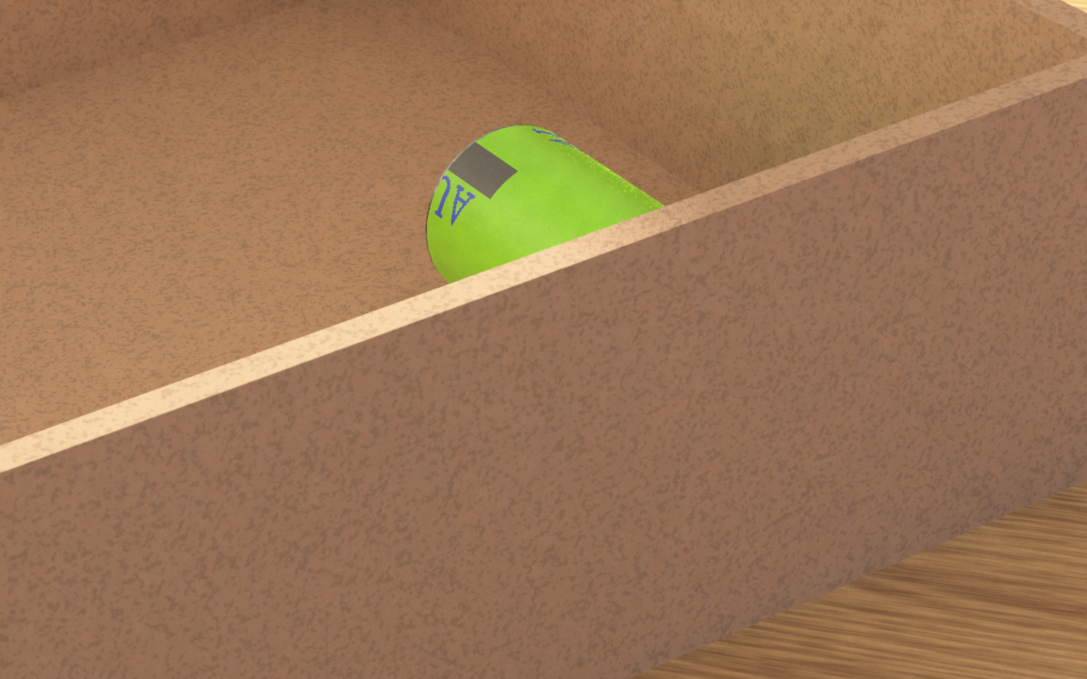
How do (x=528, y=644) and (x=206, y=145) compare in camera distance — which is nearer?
(x=528, y=644)

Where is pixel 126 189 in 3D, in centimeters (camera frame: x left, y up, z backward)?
(13.1, 4.7, -104.8)

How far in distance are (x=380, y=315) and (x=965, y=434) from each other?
18.4 centimetres

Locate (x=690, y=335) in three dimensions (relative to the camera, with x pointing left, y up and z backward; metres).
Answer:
(-0.035, 0.001, -0.782)

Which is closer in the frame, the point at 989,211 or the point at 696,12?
the point at 989,211

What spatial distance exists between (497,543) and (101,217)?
300 mm

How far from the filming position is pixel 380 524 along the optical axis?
2.470 feet

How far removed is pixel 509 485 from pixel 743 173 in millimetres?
256

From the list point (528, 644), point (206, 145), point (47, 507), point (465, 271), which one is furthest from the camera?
point (206, 145)

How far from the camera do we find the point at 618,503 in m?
0.791

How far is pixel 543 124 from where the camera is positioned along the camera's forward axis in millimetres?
1072

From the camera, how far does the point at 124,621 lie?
2.374 feet

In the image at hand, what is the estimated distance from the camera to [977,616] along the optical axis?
0.833 m

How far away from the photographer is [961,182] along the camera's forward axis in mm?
811

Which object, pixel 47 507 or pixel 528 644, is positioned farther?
pixel 528 644

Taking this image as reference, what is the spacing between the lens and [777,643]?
82.7cm

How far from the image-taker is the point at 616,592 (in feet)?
2.636

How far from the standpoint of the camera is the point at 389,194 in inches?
40.80

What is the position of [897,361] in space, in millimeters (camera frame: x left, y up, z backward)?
(-87, -6, -824)

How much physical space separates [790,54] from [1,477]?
34.3cm

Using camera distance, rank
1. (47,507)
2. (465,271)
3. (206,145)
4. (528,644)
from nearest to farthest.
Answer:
(47,507), (528,644), (465,271), (206,145)

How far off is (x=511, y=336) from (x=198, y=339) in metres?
0.233

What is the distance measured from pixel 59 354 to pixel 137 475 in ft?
0.852
